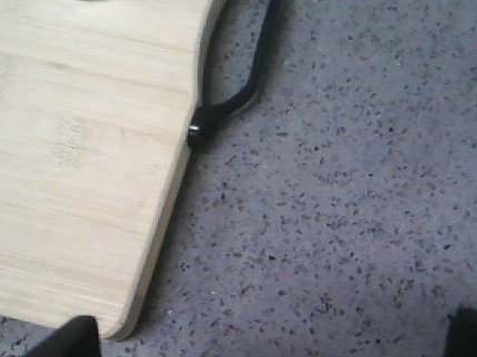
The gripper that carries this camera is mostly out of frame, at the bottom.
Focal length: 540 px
Right now, the black loop handle @ (266,37) is 15.8 cm from the gripper tips.
